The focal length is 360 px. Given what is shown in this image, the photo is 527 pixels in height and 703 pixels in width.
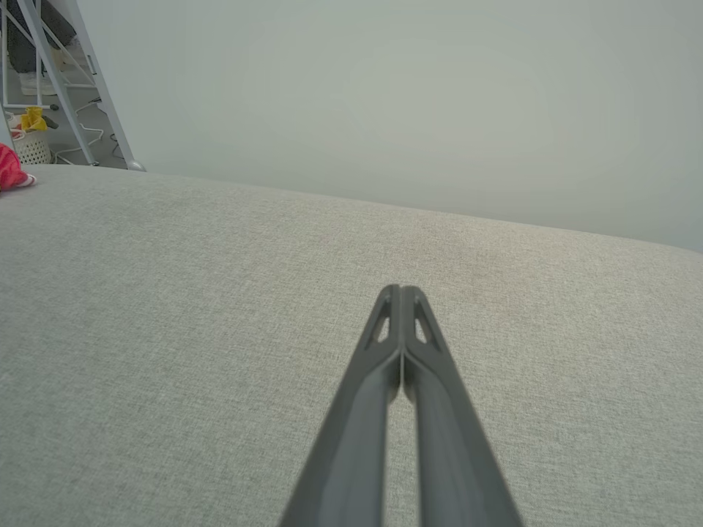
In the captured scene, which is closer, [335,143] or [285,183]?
[335,143]

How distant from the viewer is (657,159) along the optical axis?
1.597 feet

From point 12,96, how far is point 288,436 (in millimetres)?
2827

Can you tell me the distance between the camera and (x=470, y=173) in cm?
59.7

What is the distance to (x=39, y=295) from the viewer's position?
0.316m

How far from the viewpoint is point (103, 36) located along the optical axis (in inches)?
26.60

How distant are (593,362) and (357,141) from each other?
1.662 ft

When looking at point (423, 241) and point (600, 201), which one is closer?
point (423, 241)

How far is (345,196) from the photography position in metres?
0.707

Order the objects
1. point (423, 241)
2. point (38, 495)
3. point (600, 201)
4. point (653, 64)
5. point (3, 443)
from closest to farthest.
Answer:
point (38, 495)
point (3, 443)
point (423, 241)
point (653, 64)
point (600, 201)

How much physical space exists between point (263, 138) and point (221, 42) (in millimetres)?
165

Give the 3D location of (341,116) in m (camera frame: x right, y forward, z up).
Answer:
(-0.016, 0.614, 0.251)

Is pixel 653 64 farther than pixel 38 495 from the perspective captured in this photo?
Yes

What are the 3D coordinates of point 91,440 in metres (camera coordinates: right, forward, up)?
(-0.154, 0.223, -0.105)

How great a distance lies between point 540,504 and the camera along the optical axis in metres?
0.186

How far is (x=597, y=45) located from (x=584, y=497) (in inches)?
20.65

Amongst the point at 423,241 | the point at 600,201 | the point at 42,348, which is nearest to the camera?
the point at 42,348

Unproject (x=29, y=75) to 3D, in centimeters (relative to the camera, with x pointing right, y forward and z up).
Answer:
(-183.3, 213.3, 107.2)

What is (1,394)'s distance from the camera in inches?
9.80

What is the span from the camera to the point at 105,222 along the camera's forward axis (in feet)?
1.323

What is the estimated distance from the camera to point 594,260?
0.360 meters

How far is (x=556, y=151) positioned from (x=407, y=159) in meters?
0.241

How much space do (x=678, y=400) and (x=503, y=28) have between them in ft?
1.567
